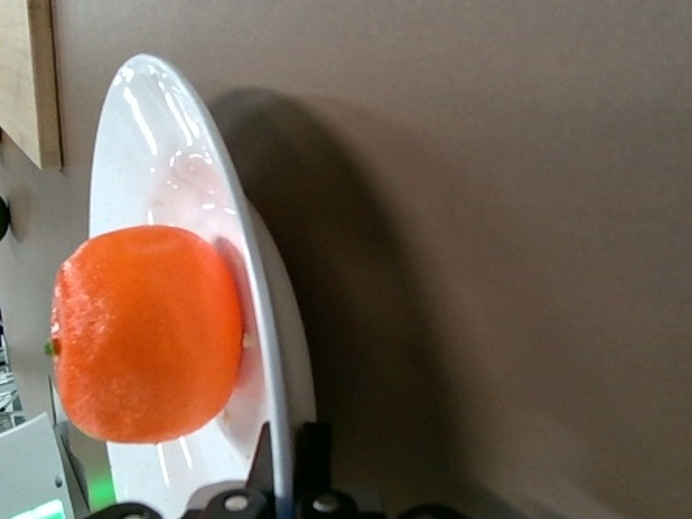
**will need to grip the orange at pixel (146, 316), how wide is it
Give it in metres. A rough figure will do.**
Just about 0.06 m.

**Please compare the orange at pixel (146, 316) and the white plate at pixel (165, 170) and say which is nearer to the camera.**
The orange is closer.

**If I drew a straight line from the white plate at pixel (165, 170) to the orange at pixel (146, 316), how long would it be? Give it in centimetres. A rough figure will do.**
Roughly 7 cm in a straight line.

